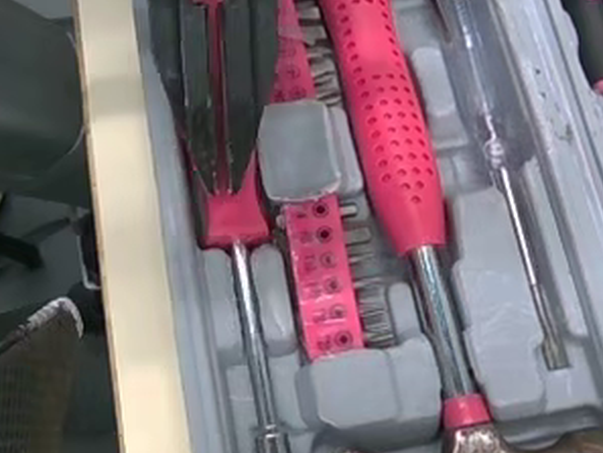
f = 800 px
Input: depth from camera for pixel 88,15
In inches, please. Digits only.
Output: 11.1
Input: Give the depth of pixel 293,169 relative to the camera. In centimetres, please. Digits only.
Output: 23.5
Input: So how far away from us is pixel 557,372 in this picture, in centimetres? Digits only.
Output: 21.6
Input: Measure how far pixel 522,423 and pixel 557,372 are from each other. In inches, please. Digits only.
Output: 0.7
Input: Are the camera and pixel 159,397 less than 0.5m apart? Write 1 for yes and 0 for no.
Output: 1
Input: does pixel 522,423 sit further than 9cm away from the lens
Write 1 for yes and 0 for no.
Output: 1
